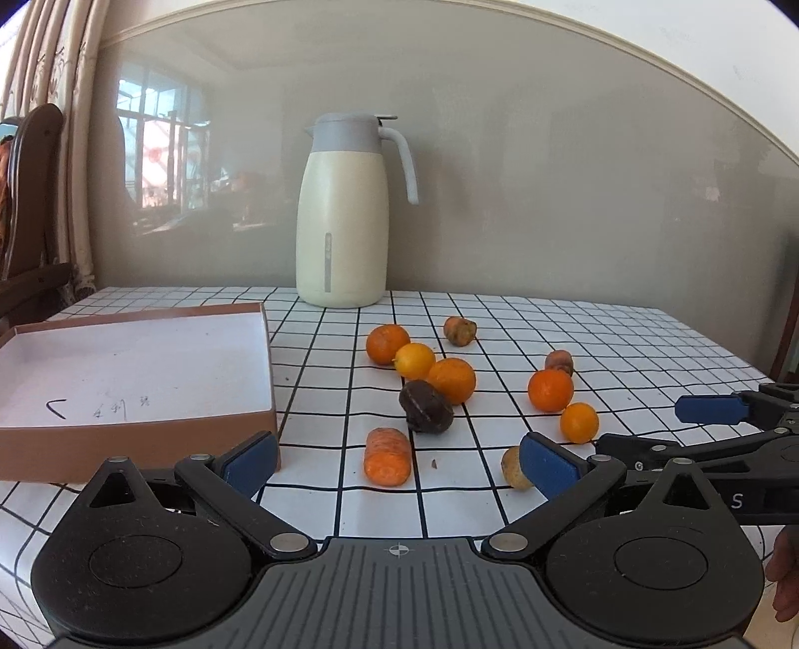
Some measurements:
### What's the dark round fruit near (428,411)'s width, in cm?
3.0

### How wide does the hand have to open to take the carrot stub near (387,454), in cm?
2.8

### Please compare the brown box near (154,388) and the cream thermos jug near (342,210) and say which is nearer to the camera.
brown box

